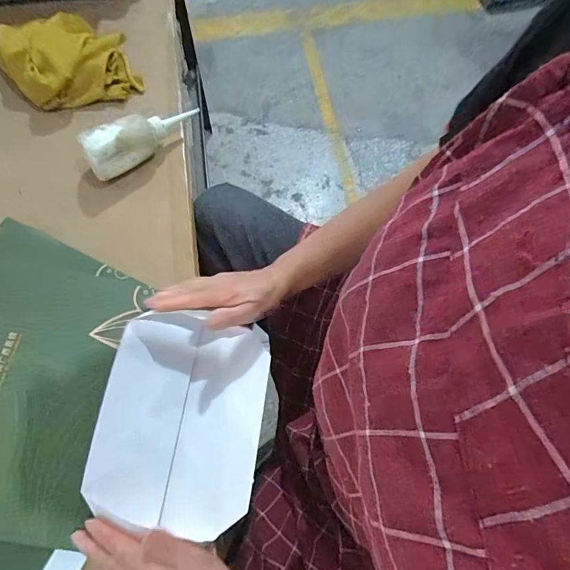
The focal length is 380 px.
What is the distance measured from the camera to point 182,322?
1.376 feet

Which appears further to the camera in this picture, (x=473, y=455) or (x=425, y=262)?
(x=425, y=262)

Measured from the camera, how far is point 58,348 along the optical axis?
0.39 metres

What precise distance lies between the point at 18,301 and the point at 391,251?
388 millimetres

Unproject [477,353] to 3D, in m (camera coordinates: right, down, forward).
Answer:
(0.067, 0.024, 0.139)

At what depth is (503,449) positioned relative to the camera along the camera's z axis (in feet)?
0.41

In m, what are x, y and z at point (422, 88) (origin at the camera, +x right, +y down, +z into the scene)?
(0.571, -0.824, 1.723)

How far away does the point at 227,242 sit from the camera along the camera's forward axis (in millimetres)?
522

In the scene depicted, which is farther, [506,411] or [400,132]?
[400,132]

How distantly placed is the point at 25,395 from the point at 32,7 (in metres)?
0.72

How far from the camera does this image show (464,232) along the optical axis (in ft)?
0.56

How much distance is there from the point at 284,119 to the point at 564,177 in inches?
63.58

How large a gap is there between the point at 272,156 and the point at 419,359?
1.48m

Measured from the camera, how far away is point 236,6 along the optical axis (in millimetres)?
2016

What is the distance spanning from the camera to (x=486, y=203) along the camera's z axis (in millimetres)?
168

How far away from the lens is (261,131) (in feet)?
5.20

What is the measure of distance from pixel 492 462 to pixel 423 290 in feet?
0.23

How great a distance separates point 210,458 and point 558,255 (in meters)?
0.35

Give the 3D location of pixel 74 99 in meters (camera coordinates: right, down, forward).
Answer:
(-0.316, -0.275, 0.562)

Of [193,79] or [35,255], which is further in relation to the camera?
[193,79]

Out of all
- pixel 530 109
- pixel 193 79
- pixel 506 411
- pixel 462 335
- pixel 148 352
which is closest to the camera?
pixel 506 411

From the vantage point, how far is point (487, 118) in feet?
0.60

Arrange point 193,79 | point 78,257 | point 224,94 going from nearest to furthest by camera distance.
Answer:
point 78,257 < point 193,79 < point 224,94
